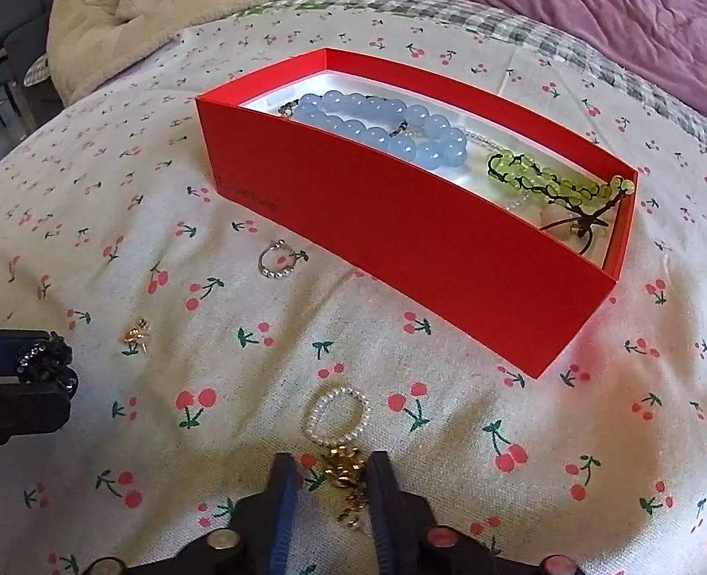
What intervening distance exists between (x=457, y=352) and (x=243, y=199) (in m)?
0.12

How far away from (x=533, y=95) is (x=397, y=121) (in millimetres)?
184

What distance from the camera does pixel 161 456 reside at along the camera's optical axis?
0.358 feet

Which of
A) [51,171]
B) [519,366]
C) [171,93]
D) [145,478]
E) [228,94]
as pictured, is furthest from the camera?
[171,93]

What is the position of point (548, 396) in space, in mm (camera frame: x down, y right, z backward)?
(36, 71, -125)

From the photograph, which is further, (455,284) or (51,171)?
(51,171)

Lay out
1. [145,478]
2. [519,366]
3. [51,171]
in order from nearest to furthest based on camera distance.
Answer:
[145,478]
[519,366]
[51,171]

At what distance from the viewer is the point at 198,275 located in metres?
0.16

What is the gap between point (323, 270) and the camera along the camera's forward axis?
15.8cm

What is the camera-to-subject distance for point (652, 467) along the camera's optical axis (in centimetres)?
9.0

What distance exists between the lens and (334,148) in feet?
0.42

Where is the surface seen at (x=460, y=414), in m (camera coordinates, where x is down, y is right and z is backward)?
(0.040, 0.035, -0.119)

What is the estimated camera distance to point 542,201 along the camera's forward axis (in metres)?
0.14

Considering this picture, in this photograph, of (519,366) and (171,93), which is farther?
(171,93)

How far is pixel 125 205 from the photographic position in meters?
0.18

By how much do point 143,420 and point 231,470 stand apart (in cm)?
3.9

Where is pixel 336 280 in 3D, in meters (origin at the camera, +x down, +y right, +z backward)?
(-0.003, -0.007, -0.154)

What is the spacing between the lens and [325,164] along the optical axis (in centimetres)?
13.5

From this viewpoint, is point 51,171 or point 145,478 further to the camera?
point 51,171

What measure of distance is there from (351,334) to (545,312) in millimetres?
67

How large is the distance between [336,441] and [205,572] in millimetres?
64

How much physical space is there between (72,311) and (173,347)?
6.0 centimetres

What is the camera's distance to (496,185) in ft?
0.48
